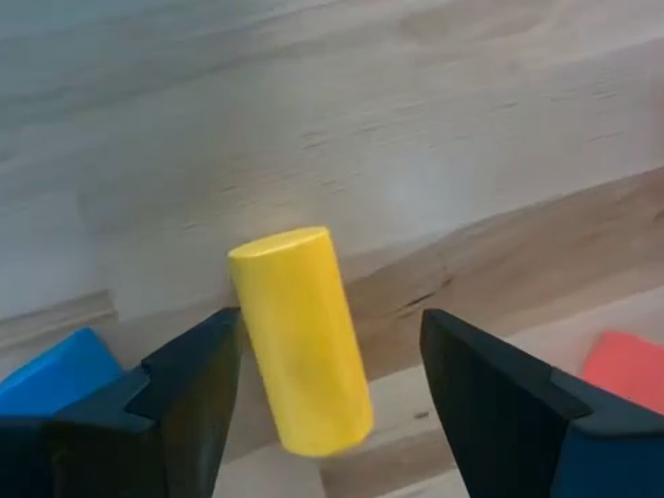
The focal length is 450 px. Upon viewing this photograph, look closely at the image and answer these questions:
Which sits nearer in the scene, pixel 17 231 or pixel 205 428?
pixel 205 428

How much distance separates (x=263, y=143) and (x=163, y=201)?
36 mm

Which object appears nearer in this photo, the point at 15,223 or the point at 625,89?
the point at 15,223

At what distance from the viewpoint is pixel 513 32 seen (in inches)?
6.01

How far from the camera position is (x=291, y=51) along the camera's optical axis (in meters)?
0.14

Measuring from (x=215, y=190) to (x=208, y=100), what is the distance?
2.7 cm

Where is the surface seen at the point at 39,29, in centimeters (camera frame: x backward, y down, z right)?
(-12.1, -6.3, -8.3)

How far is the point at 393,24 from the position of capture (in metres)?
0.14

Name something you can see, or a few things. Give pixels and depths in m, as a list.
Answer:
- red-orange block (656,381): 0.150 m
- yellow cylinder (299,339): 0.121 m
- blue block (54,376): 0.109 m

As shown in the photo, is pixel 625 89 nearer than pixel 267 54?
No

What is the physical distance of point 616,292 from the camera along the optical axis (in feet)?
0.57

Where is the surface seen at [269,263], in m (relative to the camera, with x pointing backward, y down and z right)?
(-0.118, 0.004, -0.017)

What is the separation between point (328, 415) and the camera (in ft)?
0.41

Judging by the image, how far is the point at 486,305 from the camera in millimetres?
163

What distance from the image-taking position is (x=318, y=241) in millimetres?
123

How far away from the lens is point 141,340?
0.14 m

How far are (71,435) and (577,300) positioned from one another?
0.17 metres

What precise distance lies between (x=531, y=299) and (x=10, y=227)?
17.4 centimetres
